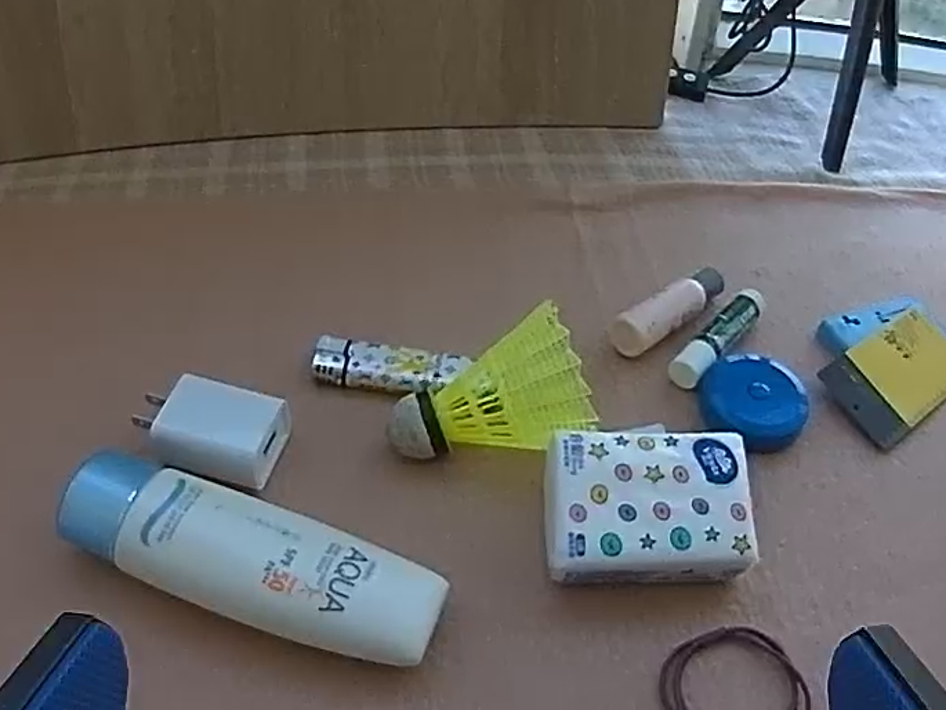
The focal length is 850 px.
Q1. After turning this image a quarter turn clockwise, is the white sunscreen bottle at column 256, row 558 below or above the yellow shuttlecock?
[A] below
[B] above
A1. B

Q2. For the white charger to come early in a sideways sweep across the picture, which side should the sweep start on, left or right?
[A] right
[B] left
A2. B

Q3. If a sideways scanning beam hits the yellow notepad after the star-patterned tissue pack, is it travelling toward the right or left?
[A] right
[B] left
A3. A

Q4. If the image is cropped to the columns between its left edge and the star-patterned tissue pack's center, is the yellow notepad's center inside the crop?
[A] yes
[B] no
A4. B

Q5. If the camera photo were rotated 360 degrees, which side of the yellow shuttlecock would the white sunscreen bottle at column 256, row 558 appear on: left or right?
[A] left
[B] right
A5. A

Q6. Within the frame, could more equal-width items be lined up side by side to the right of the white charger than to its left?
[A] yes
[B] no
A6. A

